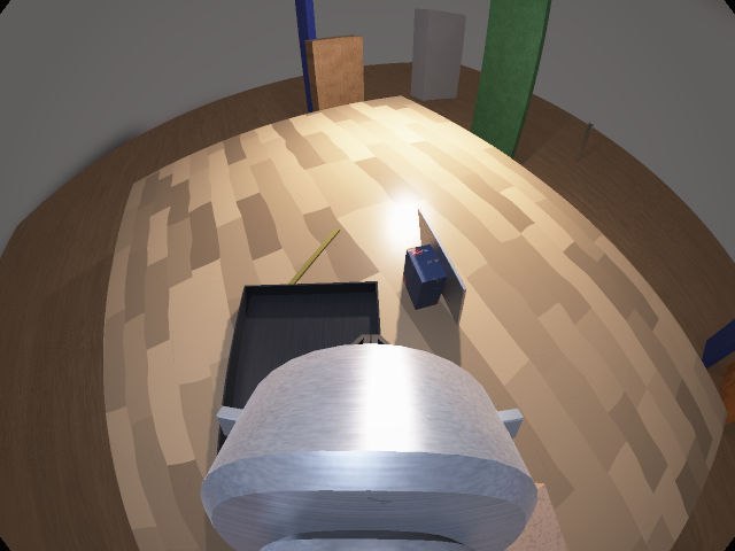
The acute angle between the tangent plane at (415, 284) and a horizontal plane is 90°.
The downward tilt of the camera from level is 54°.
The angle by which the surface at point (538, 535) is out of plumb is 90°.
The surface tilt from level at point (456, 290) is 79°.
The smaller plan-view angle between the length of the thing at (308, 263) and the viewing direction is 30°.
